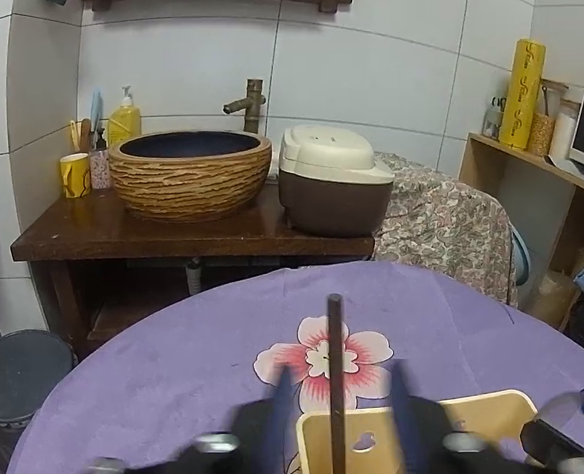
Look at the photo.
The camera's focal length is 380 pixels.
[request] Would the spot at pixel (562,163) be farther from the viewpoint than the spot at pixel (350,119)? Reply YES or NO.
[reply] NO.
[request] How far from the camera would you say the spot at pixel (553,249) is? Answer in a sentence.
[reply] It's about 38.4 inches away.
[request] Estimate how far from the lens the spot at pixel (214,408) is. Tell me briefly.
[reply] Around 13.6 inches.
